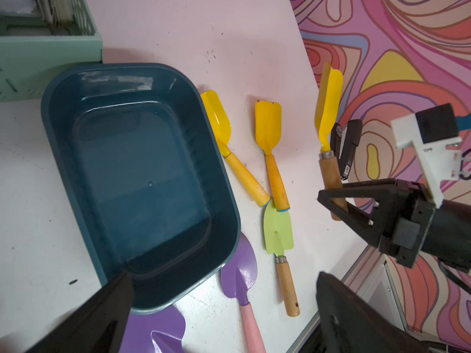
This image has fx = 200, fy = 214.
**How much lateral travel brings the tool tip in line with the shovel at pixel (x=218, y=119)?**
left by 0.2 inches

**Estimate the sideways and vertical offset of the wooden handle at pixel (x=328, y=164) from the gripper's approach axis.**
right by 5.7 inches and down by 0.9 inches

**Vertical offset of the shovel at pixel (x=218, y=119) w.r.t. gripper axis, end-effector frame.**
up by 0.6 inches

